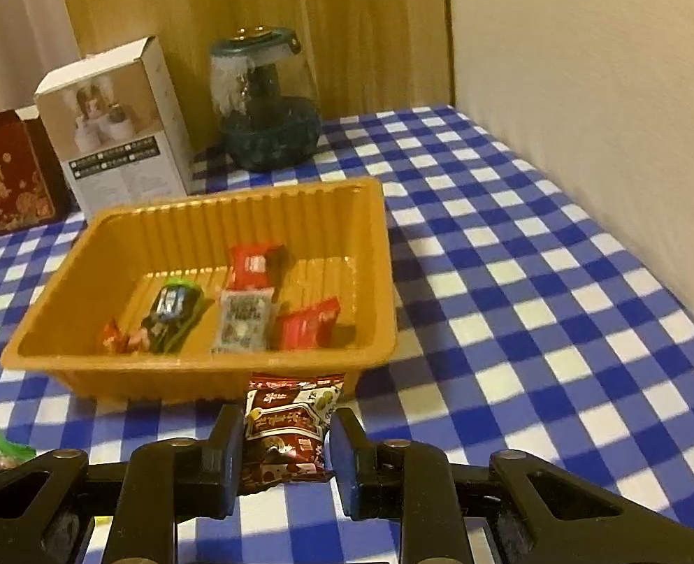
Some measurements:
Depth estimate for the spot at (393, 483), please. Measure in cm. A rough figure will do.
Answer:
About 9 cm
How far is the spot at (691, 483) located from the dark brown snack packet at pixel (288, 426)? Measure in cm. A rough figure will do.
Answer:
About 27 cm
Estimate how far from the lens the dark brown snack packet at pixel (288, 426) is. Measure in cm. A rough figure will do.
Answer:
About 14 cm
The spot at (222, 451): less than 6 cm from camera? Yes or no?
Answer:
No
